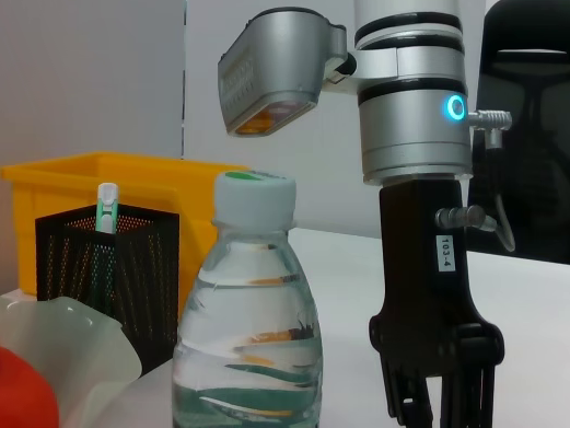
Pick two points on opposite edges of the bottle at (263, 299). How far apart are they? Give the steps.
Physical size: about 4.9 cm
Edge pixels: (187, 299), (313, 299)
Apparent size = 313 - 187 = 126 px
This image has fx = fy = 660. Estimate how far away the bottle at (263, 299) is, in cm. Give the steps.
Distance = focal length * physical size / apparent size = 660 * 4.9 / 126 = 25.7 cm
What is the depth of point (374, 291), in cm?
66.4
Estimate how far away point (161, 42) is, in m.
0.886
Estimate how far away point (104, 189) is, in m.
0.502
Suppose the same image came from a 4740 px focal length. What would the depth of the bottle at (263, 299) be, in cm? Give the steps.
Distance = focal length * physical size / apparent size = 4740 * 4.9 / 126 = 184.3 cm
